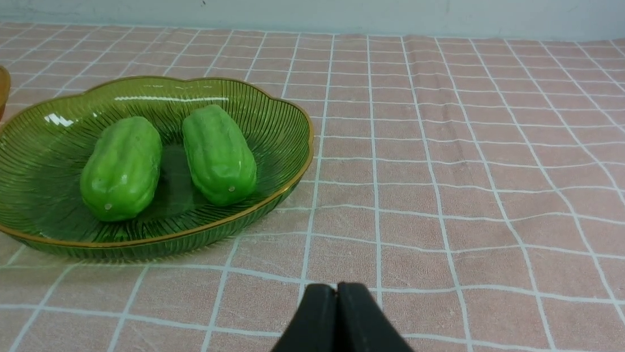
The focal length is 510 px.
Query: please estimate depth for the green plate at (20,167)
No need to be exact.
Result: 389 millimetres.
Query: Estimate how far from the lens the surface at (583,173) is. No need to be exact.
Result: 422 millimetres.
Query: Are the camera and the surface at (208,37) separated by more than 1400 millimetres? Yes or no?
Result: No.
Query: Checking: how far is the green plate at (20,167) from the surface at (281,212)? No need to be exact.
Result: 199 millimetres.
Query: What's the depth to the surface at (434,222)? No need to be exact.
Result: 368 millimetres.
